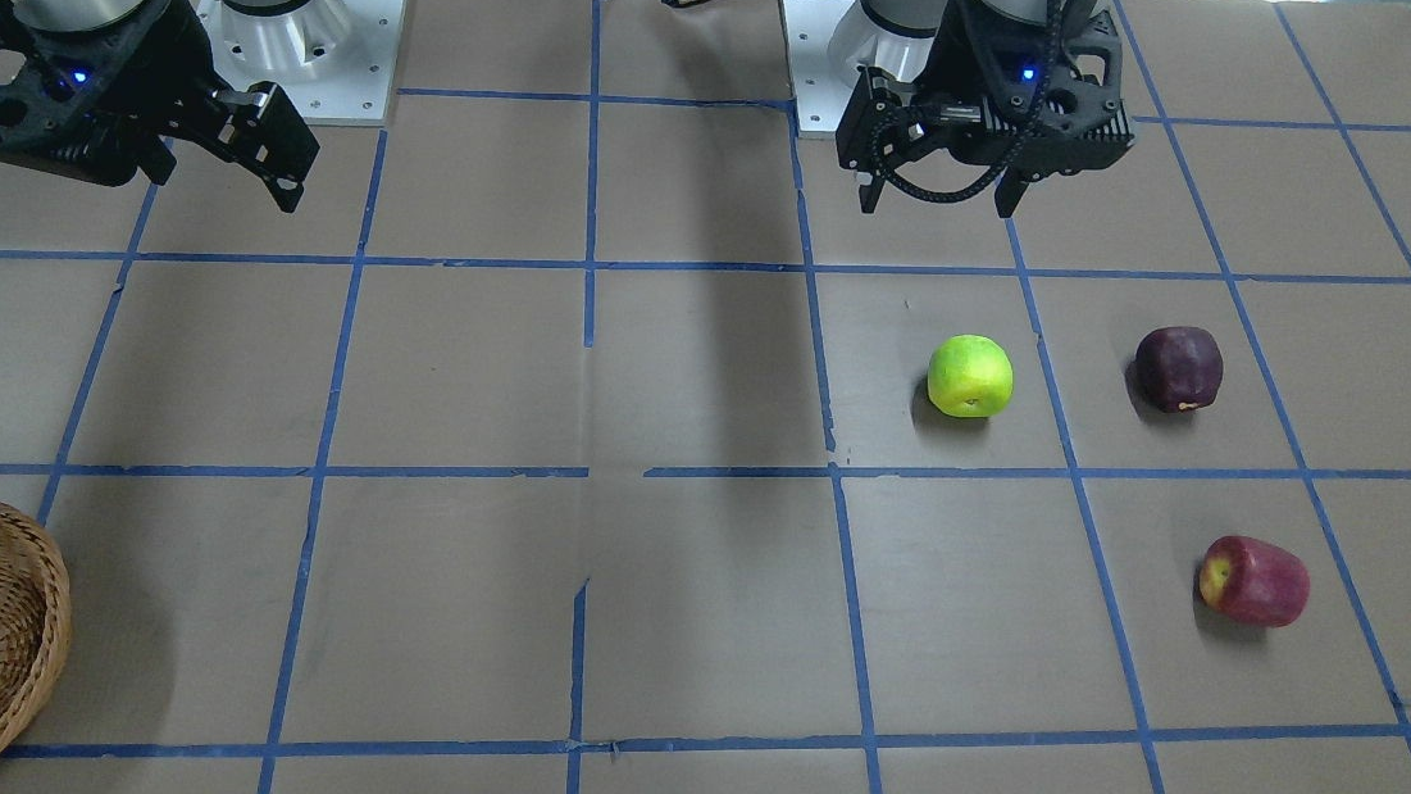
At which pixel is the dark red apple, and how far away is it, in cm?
(1177, 367), 87.1 cm
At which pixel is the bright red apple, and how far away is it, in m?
(1252, 580), 0.762 m
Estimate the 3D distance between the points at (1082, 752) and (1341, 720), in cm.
23.6
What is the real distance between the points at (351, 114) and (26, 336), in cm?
40.9
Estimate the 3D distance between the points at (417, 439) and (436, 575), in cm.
13.5
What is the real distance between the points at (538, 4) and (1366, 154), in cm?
105.2
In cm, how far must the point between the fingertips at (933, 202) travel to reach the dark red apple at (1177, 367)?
43.7
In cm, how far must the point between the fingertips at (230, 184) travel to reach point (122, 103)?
13.0
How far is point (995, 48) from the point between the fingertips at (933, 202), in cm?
16.0
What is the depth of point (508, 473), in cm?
84.5
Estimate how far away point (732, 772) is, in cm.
73.1
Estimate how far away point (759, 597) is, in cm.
80.0
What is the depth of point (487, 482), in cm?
83.9
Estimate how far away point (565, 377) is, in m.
0.899
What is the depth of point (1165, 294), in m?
0.987
